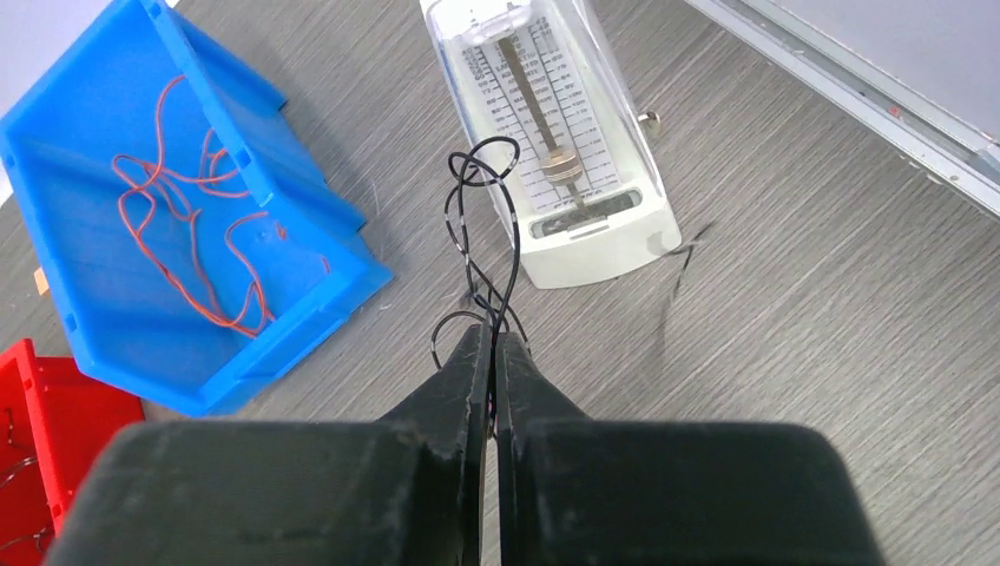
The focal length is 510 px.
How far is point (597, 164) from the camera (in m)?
0.215
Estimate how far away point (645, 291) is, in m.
0.301
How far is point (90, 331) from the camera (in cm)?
28.5
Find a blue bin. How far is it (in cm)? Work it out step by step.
Pixel: (147, 344)
Endpoints: (54, 66), (287, 371)
Span in pixels = √((287 − 54)² + (371 − 66)²) = 384 px
Real span ≈ 25.0 cm
Distance = focal length × real span ÷ span in pixels = 510 × 25.0 ÷ 384 = 33.2 cm
